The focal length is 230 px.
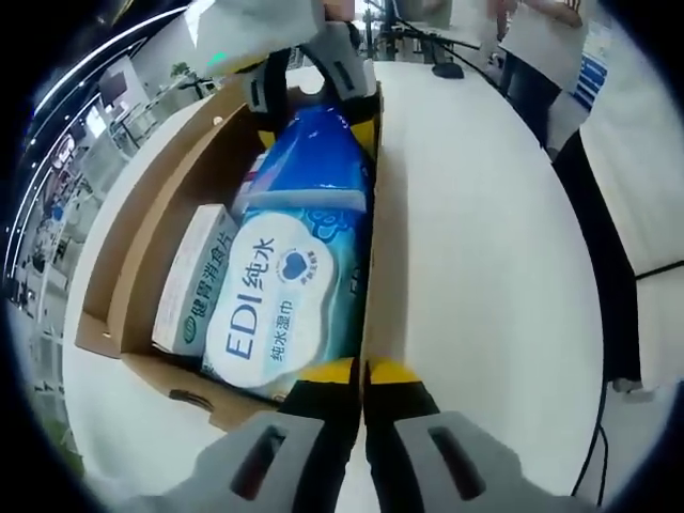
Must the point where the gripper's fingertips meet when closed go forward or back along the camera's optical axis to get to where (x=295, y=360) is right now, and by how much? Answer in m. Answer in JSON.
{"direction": "back", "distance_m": 0.020}

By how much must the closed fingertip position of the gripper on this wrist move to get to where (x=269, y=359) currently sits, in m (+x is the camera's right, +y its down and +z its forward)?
(-0.042, 0.002, -0.020)

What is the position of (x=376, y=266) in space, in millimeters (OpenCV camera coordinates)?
(19, 5, 190)

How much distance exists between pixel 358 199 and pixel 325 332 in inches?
3.56

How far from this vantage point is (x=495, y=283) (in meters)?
0.17

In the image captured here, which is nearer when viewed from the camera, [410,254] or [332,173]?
[332,173]

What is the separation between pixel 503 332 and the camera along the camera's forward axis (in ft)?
0.51

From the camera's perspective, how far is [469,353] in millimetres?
152

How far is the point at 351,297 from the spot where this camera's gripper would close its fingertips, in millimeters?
30

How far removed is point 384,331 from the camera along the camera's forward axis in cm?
16.6

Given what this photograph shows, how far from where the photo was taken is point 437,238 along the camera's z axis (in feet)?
0.65

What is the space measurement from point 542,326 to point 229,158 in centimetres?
34.5

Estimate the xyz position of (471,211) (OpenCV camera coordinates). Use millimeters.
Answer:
(121, -51, 208)

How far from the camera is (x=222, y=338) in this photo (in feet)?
0.36

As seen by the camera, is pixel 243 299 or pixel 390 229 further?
pixel 390 229

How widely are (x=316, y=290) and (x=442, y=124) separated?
0.32 m

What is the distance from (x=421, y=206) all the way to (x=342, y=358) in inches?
6.54

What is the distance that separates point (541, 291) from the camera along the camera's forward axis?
0.538 ft

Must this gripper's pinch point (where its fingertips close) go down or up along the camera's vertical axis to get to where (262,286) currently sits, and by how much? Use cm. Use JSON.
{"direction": "up", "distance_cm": 3.5}

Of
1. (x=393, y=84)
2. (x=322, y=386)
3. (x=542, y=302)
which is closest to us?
(x=322, y=386)

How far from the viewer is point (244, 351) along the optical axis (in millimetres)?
107

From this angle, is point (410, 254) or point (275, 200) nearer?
point (275, 200)

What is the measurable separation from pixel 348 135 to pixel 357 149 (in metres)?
0.02

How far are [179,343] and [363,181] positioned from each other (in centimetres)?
17.4

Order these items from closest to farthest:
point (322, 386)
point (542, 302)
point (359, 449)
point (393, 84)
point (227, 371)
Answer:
point (322, 386) < point (227, 371) < point (359, 449) < point (542, 302) < point (393, 84)

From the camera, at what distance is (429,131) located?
10.73 inches

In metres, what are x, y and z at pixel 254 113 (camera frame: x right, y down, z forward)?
(-0.095, -0.139, 0.165)
